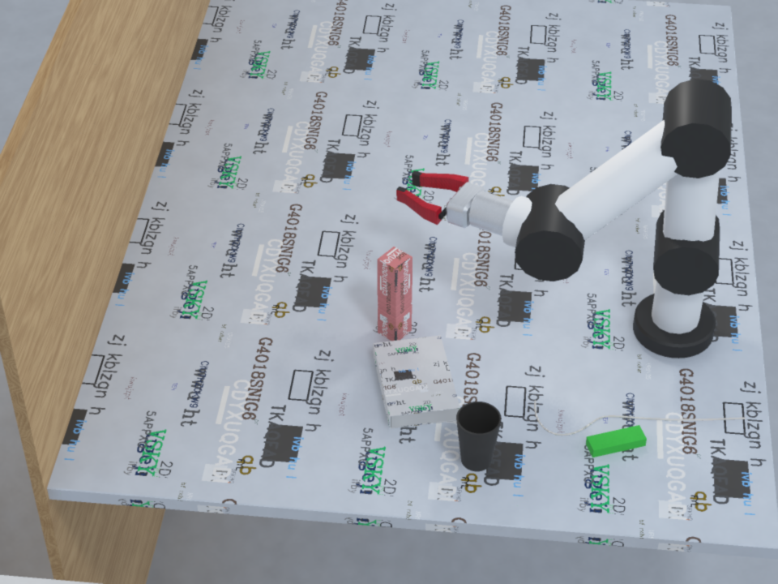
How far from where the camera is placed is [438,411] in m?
2.689

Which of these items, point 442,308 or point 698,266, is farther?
point 442,308

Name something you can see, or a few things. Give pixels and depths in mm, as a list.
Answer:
- cup (477, 434): 2550 mm
- book (416, 382): 2731 mm

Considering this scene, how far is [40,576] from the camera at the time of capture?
3.418m

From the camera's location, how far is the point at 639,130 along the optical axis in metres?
3.296

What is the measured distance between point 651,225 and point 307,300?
686 millimetres

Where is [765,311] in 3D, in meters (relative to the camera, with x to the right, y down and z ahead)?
(0.944, 0.048, 4.014)

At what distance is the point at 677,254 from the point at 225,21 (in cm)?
136.2

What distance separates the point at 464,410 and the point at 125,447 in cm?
57.0

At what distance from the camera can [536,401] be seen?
8.985 feet

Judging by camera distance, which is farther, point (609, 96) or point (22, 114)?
point (609, 96)

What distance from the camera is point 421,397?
270.6 cm

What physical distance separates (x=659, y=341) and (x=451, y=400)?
15.45 inches

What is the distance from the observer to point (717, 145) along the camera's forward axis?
2502 millimetres

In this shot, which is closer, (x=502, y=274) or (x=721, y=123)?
(x=721, y=123)

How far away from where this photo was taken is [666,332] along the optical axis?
2.814 metres

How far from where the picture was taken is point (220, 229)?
3.069 meters

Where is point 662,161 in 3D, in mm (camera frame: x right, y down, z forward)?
(433, -206, 2536)
